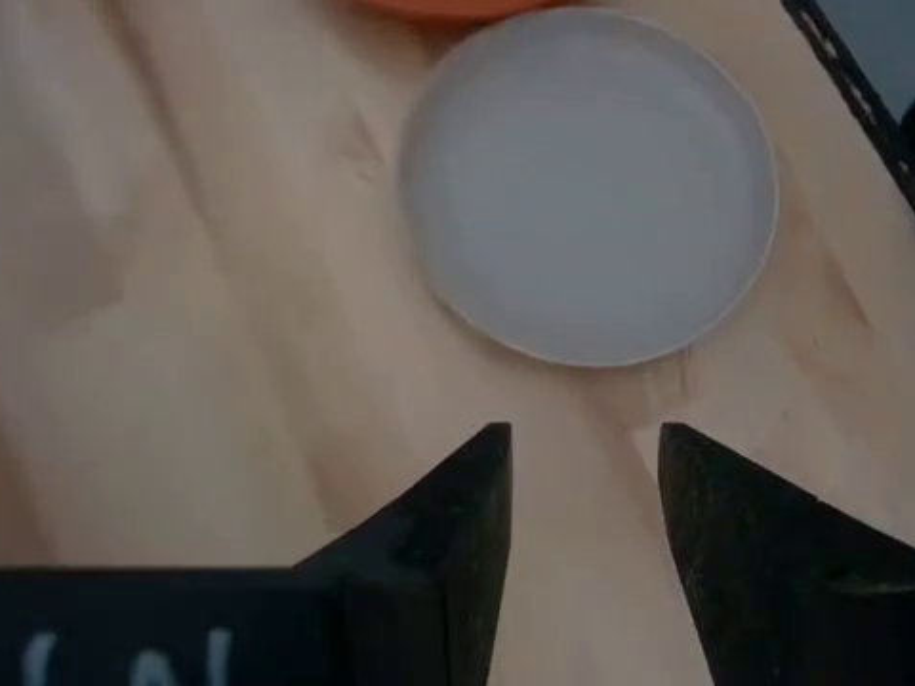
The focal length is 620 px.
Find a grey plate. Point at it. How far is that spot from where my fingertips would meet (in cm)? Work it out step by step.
Where the fingertips would meet: at (597, 456), depth ~ 11.0 cm
Grey plate: at (589, 181), depth ~ 32.5 cm
Forward = object depth - fingertip depth = 32.5 - 11.0 = 21.5 cm
Right of the fingertips ~ 1.6 cm
Down from the fingertips ~ -10.7 cm
Total distance = sqrt(forward**2 + right**2 + down**2) = sqrt(21.5**2 + 1.6**2 + (-10.7)**2) = 24.1 cm
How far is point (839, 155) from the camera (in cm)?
34.1
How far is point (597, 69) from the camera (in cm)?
34.1
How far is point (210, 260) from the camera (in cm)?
30.1
